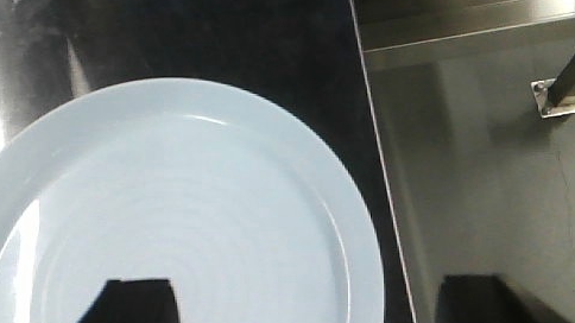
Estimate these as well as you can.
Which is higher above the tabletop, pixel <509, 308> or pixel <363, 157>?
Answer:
pixel <509, 308>
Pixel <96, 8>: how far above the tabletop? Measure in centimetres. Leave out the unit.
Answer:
0.0
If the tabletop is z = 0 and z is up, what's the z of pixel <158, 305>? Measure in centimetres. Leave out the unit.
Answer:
14.7
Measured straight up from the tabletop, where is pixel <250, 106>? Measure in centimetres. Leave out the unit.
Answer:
1.9
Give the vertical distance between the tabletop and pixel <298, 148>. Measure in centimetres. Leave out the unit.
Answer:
1.6
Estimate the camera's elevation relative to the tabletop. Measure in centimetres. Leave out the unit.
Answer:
24.6
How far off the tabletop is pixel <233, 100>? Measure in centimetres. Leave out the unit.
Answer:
1.9
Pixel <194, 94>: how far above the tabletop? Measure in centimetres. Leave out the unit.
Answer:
1.8
